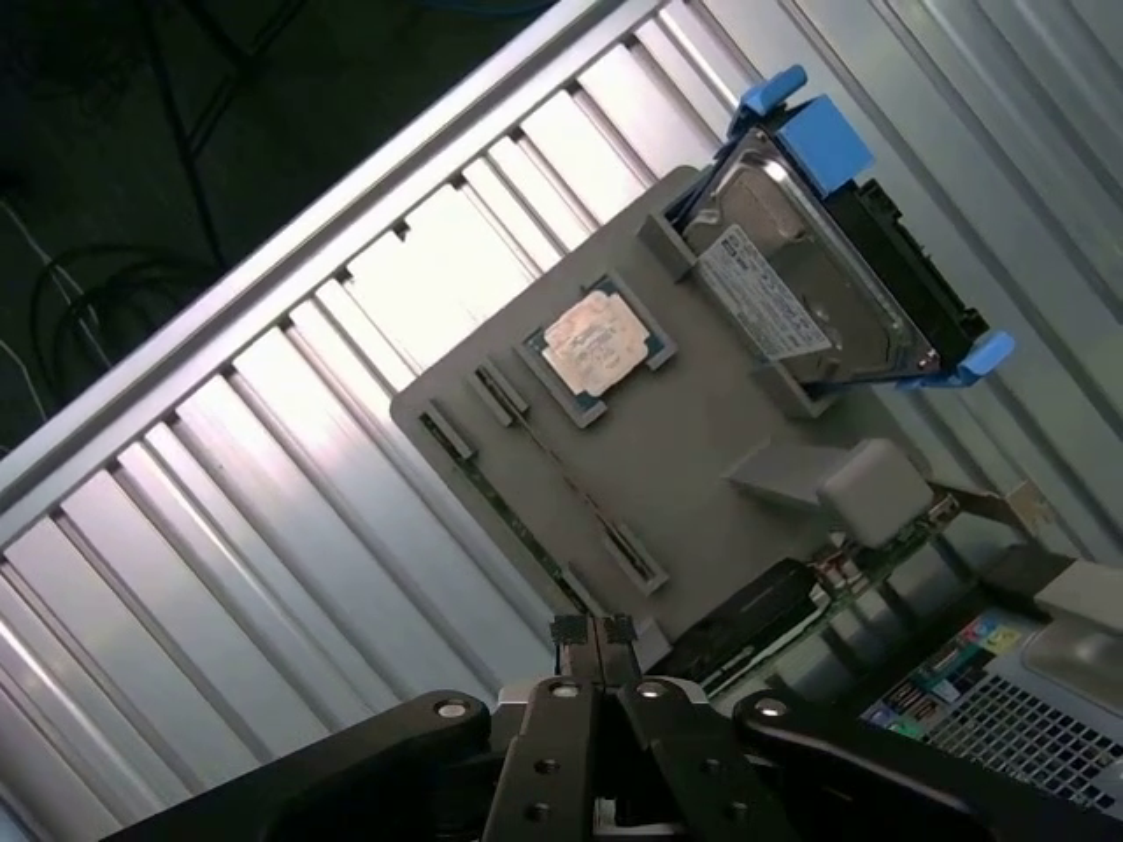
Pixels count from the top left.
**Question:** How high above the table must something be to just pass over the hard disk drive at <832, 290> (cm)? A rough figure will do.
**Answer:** 16 cm

